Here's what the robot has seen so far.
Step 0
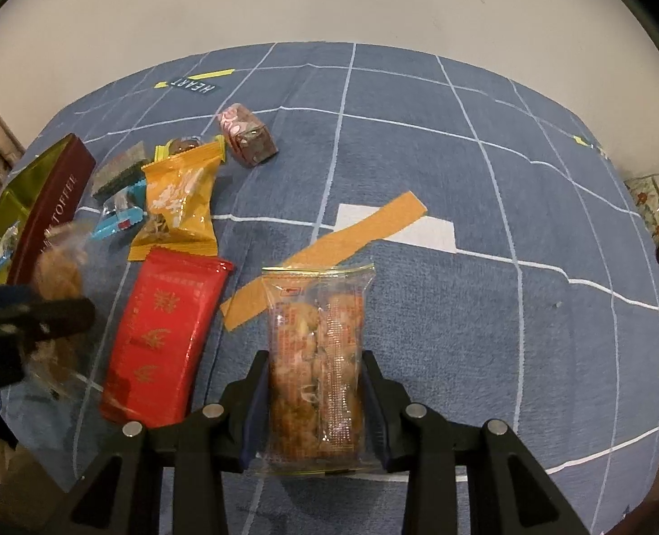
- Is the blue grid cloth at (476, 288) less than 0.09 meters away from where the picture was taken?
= no
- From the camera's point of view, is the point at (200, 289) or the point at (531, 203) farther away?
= point at (531, 203)
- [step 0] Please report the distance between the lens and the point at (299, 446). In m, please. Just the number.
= 0.091
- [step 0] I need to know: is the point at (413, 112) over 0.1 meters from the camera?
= yes
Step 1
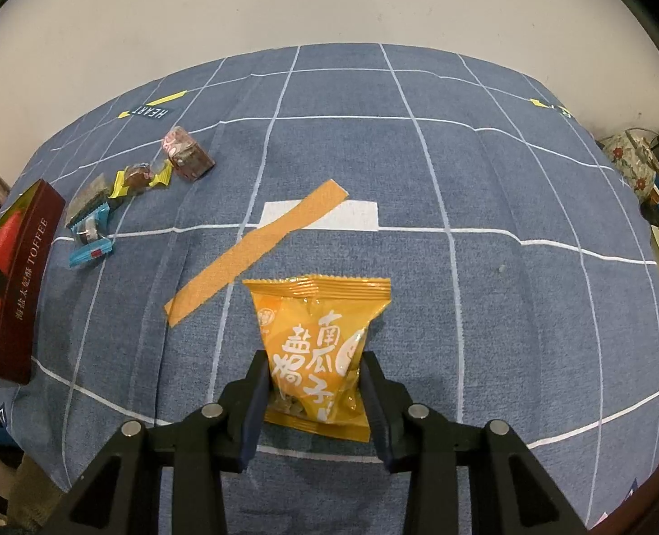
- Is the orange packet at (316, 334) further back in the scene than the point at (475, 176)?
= no
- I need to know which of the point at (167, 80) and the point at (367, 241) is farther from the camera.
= point at (167, 80)
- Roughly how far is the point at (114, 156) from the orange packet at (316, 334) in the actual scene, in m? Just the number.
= 0.332
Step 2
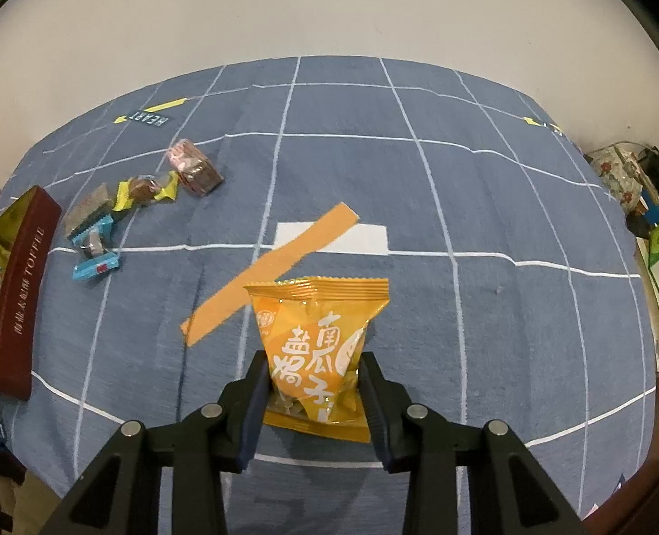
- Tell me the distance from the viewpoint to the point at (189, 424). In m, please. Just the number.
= 0.063
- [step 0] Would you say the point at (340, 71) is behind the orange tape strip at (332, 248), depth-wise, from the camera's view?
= yes
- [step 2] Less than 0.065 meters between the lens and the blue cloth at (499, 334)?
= no
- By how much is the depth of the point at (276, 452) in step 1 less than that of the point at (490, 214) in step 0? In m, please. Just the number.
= 0.058
